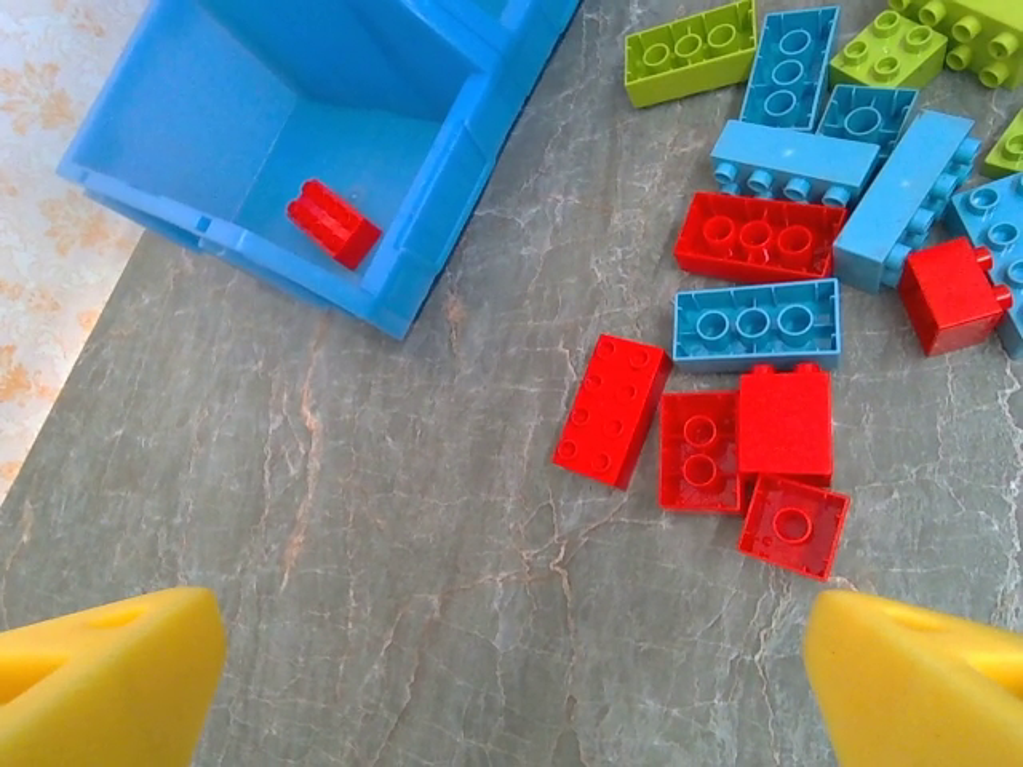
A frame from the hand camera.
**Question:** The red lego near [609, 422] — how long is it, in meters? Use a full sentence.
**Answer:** Along its longest axis, the red lego near [609, 422] measures 0.063 m.

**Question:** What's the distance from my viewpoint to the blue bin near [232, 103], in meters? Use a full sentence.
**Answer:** The blue bin near [232, 103] appears at a camera distance of 0.441 m.

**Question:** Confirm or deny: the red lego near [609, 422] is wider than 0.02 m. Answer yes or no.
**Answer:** Yes.

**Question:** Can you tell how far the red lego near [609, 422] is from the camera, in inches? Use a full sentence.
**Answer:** In camera coordinates, the red lego near [609, 422] has a depth of 10.8 in.

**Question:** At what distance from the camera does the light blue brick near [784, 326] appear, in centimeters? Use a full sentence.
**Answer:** The z-distance from the camera to the light blue brick near [784, 326] is 25.8 cm.

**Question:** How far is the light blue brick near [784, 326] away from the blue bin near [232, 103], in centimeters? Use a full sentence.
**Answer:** The actual distance between the light blue brick near [784, 326] and the blue bin near [232, 103] is close to 39.8 cm.

